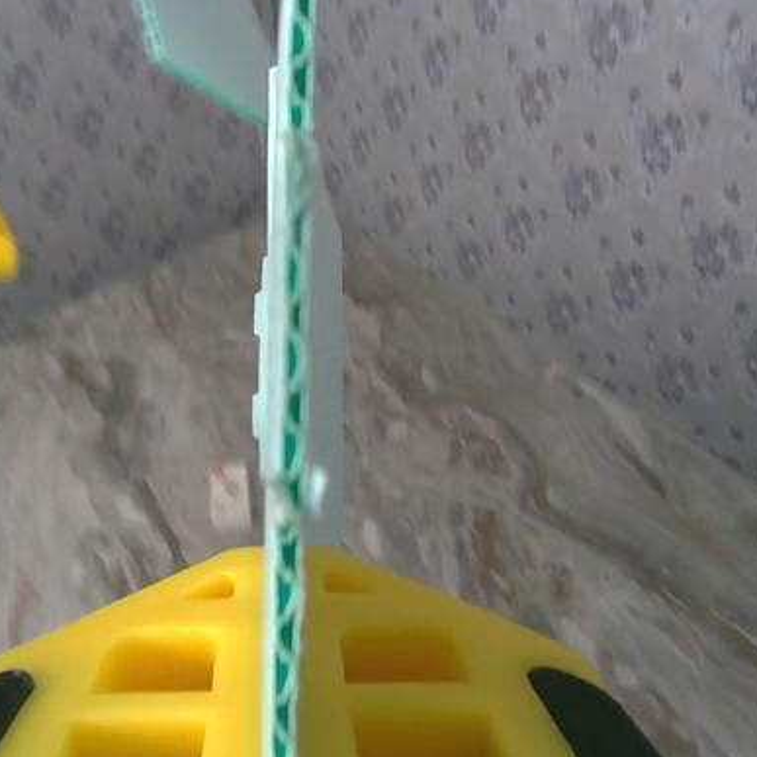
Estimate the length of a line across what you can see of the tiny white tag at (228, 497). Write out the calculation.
True size ≈ 5.6 cm
Endpoints: (226, 463), (231, 531)
Size in the image = sqrt((231 - 226)^2 + (531 - 463)^2) = 68 px
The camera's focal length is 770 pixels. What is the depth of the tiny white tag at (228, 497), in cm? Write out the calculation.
Distance from the camera = focal length * true size / size in the image = 770 * 5.6 / 68 = 63.4 cm
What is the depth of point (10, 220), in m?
0.84
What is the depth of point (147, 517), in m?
0.61
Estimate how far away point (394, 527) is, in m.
0.58
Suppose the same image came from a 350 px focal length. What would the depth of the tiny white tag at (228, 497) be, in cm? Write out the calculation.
Distance from the camera = focal length * true size / size in the image = 350 * 5.6 / 68 = 28.8 cm
